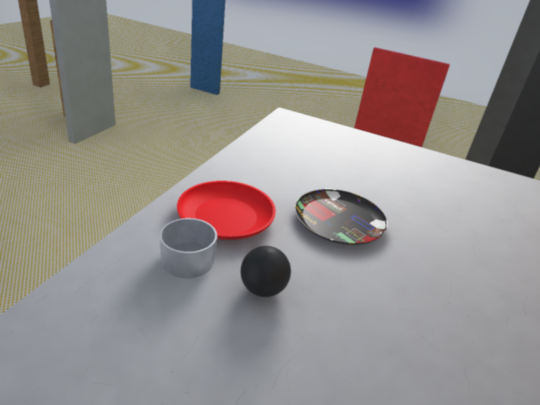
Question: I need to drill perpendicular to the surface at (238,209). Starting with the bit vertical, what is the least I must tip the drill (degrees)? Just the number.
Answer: 0

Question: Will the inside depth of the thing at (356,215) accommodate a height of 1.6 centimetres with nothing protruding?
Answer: nope

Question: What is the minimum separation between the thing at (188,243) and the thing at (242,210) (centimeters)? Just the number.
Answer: 0.6

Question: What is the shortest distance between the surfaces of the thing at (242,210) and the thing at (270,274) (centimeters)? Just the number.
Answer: 6.1

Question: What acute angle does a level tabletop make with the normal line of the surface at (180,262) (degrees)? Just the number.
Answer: 1

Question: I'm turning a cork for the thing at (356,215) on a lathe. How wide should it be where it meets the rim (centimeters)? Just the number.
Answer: 15.7

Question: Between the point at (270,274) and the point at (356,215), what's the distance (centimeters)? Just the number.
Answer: 27.9

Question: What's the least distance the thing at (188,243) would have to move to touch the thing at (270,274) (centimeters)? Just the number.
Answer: 4.5

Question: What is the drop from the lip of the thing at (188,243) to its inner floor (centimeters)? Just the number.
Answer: 4.2

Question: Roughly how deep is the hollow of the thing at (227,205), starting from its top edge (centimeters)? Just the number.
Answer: 1.9

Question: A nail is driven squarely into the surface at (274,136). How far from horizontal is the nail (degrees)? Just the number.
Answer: 90

